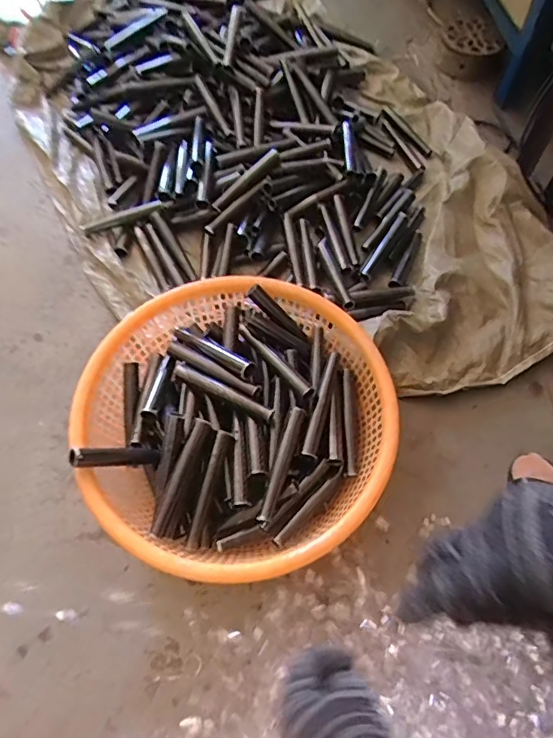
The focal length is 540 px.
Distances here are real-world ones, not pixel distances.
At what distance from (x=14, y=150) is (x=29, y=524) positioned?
2.427ft

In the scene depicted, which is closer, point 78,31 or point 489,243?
point 489,243

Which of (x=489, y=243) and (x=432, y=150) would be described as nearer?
(x=489, y=243)

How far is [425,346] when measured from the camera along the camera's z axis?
2.733 feet

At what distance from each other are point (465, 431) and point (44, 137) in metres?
0.94

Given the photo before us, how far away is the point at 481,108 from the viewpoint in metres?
1.07

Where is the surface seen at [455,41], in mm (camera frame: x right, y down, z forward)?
(380, -692, 1140)

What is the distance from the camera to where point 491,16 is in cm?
108.0

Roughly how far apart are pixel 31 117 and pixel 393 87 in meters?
0.74

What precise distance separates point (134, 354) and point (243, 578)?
1.153ft

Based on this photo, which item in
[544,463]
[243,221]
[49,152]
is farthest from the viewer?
[49,152]

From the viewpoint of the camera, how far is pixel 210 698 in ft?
2.08

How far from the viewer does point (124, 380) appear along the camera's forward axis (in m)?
0.76

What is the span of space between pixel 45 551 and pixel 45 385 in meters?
0.26

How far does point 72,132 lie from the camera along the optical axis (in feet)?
3.48

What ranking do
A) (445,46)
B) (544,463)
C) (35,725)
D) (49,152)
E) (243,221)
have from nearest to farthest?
(35,725), (544,463), (243,221), (49,152), (445,46)

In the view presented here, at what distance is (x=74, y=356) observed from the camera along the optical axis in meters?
0.87

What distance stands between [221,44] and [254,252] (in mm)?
435

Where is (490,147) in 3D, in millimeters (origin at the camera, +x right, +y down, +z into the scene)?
(395, -408, 995)

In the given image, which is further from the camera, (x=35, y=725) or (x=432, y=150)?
(x=432, y=150)

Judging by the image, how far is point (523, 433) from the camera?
0.79 metres

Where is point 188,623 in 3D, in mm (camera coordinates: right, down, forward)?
(-111, 321, 679)

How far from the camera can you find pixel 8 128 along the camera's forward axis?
1.09 m
